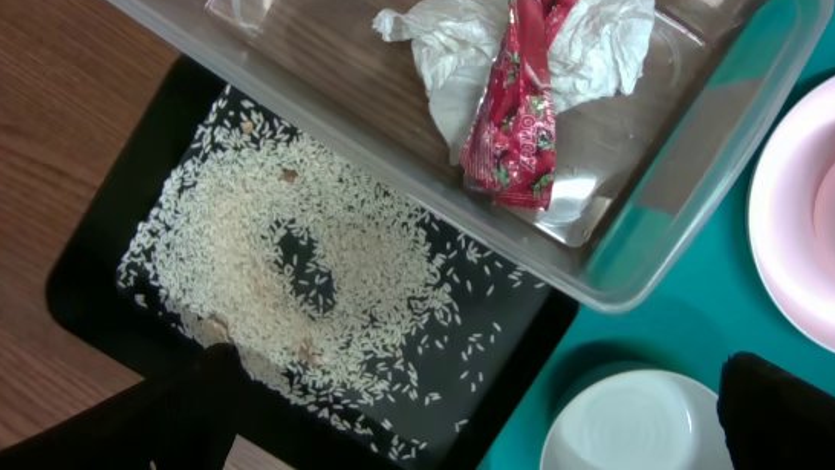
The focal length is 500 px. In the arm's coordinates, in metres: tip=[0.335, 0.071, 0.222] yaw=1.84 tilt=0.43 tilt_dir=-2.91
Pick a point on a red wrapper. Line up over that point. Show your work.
Red wrapper: pixel (508, 150)
Going straight down, the gripper lands at: (478, 239)
Offset right in the image ≈ 0.016 m
Offset up in the image ≈ 0.054 m
Image right, in the arm's axes = (cos(yaw), sin(yaw)) = (cos(1.84), sin(1.84)) = (-0.266, 0.964)
Image up, in the arm's axes = (-sin(yaw), cos(yaw)) = (-0.964, -0.266)
Move = offset right × image right + offset up × image up = 0.016 × (-0.266, 0.964) + 0.054 × (-0.964, -0.266) = (-0.056, 0.001) m
Target = tip + move = (0.335, 0.071) + (-0.056, 0.001) = (0.279, 0.072) m
Distance to move = √((-0.056)² + 0.001²) = 0.056 m
Already lined up (within 0.02 m)? 0.056 ≥ 0.02, so no
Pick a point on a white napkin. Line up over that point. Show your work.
White napkin: pixel (454, 26)
Going straight down, the gripper lands at: (478, 239)
Offset right in the image ≈ -0.013 m
Offset up in the image ≈ 0.118 m
Image right, in the arm's axes = (cos(yaw), sin(yaw)) = (cos(1.84), sin(1.84)) = (-0.266, 0.964)
Image up, in the arm's axes = (-sin(yaw), cos(yaw)) = (-0.964, -0.266)
Move = offset right × image right + offset up × image up = -0.013 × (-0.266, 0.964) + 0.118 × (-0.964, -0.266) = (-0.110, -0.044) m
Target = tip + move = (0.335, 0.071) + (-0.110, -0.044) = (0.225, 0.027) m
Distance to move = √((-0.110)² + (-0.044)²) = 0.118 m
Already lined up (within 0.02 m)? 0.118 ≥ 0.02, so no
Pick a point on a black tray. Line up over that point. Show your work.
Black tray: pixel (101, 316)
Going straight down, the gripper lands at: (478, 239)
Offset right in the image ≈ -0.240 m
Offset up in the image ≈ -0.051 m
Image right, in the arm's axes = (cos(yaw), sin(yaw)) = (cos(1.84), sin(1.84)) = (-0.266, 0.964)
Image up, in the arm's axes = (-sin(yaw), cos(yaw)) = (-0.964, -0.266)
Move = offset right × image right + offset up × image up = -0.240 × (-0.266, 0.964) + (-0.051) × (-0.964, -0.266) = (0.113, -0.218) m
Target = tip + move = (0.335, 0.071) + (0.113, -0.218) = (0.448, -0.147) m
Distance to move = √(0.113² + (-0.218)²) = 0.246 m
Already lined up (within 0.02 m)? 0.246 ≥ 0.02, so no
